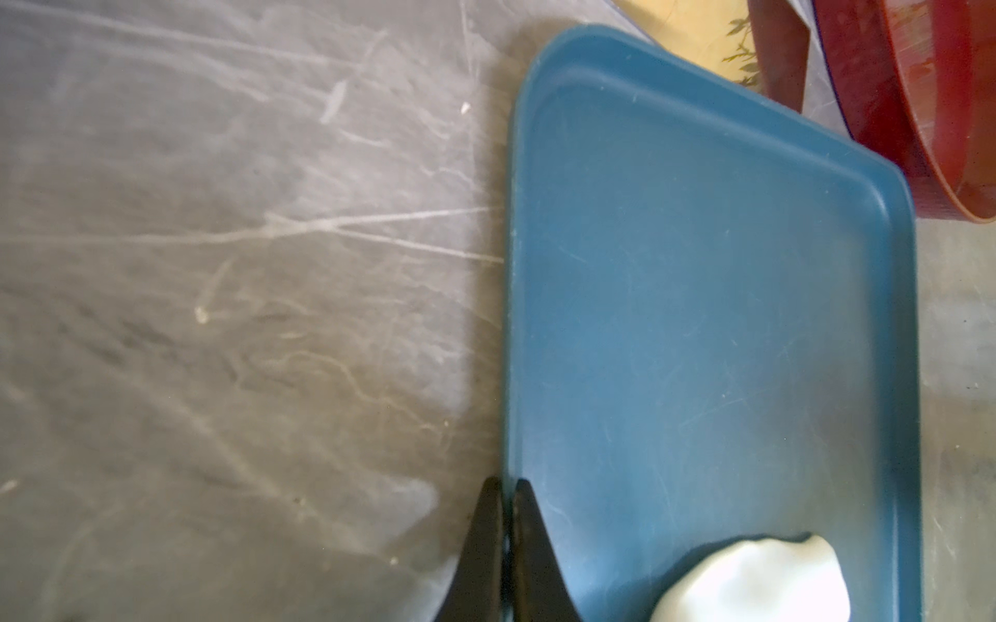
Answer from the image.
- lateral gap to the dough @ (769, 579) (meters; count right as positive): 0.11
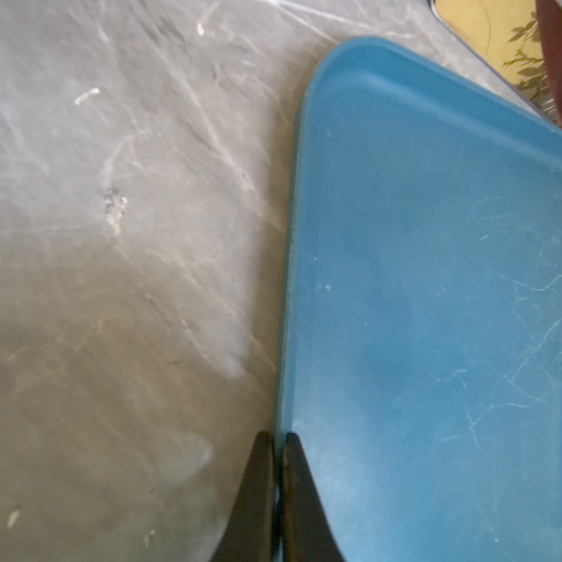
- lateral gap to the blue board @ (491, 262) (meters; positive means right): 0.10
